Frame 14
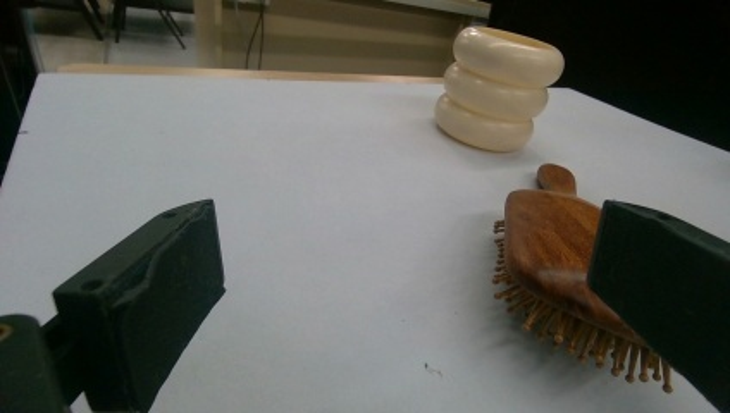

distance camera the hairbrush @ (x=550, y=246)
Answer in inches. 6.8 inches.
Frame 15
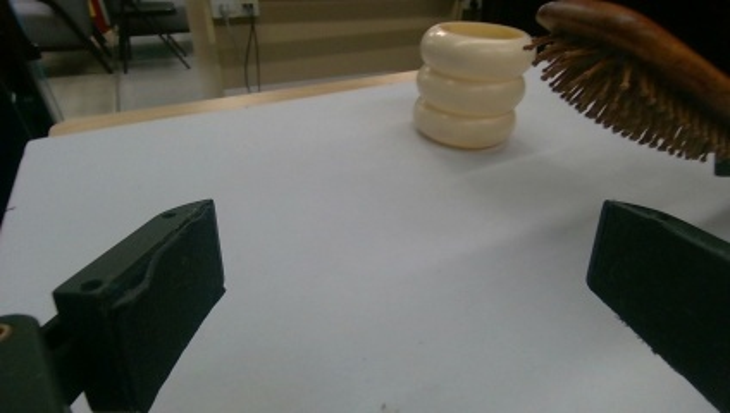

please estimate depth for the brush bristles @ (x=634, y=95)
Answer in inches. 7.1 inches.
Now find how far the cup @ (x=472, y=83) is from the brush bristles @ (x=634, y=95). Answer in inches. 6.3 inches.
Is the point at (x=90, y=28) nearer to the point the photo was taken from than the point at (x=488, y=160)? No.
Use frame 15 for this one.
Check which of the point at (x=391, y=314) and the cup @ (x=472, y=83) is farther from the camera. The cup @ (x=472, y=83).
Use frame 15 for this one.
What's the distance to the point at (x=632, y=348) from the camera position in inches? 7.5 inches.
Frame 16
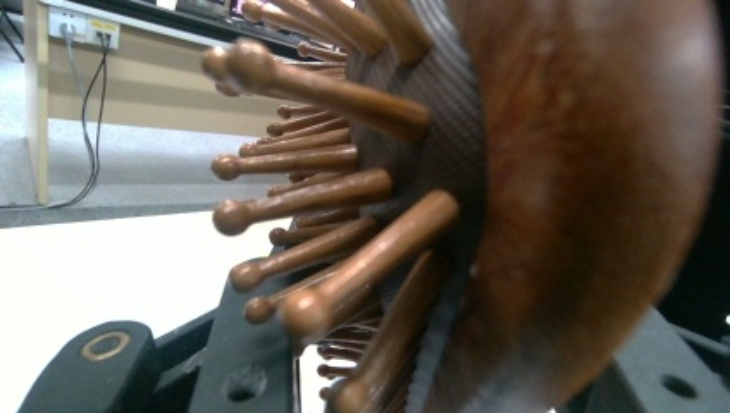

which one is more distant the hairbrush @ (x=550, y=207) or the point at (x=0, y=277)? The point at (x=0, y=277).
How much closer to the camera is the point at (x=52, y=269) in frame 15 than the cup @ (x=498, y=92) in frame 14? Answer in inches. 4.6 inches.
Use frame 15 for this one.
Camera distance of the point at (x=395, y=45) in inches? 68.4 inches.
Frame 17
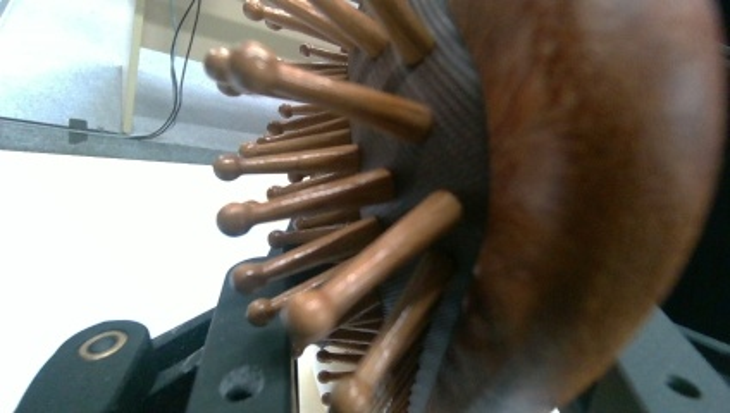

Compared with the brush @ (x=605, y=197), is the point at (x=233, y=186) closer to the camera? No.
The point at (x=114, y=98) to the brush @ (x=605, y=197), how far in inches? 71.4 inches.
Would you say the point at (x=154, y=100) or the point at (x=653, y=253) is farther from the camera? The point at (x=154, y=100).
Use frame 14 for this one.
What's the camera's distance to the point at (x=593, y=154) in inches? 17.0 inches.
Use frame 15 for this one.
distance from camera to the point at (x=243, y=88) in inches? 61.0 inches.
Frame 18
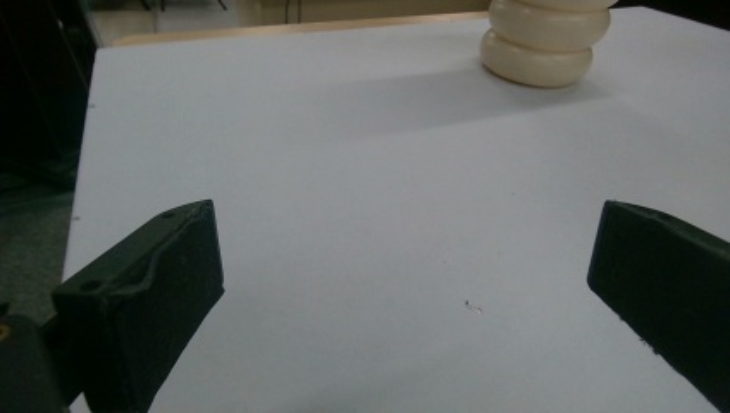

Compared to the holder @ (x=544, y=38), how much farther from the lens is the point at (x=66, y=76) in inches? 31.4 inches.
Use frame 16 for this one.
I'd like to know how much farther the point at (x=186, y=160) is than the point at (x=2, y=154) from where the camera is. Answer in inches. 16.5 inches.
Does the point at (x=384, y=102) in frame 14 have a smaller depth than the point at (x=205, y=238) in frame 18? No.
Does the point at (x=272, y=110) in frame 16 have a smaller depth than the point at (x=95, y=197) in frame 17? No.
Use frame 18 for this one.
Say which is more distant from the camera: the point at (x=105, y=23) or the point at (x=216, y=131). The point at (x=105, y=23).
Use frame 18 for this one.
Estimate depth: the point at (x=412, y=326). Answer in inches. 6.1 inches.
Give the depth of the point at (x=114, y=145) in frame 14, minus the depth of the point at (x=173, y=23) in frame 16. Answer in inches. -37.6 inches.
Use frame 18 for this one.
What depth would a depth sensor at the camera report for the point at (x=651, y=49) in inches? 18.0 inches.
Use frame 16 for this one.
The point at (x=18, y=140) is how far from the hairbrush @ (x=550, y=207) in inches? 86.7 inches.
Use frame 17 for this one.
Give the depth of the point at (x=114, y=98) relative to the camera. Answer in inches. 58.2 inches.
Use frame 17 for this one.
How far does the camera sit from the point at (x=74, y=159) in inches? 11.6 inches.
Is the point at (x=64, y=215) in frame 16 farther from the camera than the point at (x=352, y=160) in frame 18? Yes.
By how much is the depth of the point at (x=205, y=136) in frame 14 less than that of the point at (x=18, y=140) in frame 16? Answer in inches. 51.8 inches.
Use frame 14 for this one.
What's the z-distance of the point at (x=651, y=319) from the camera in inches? 3.2 inches.
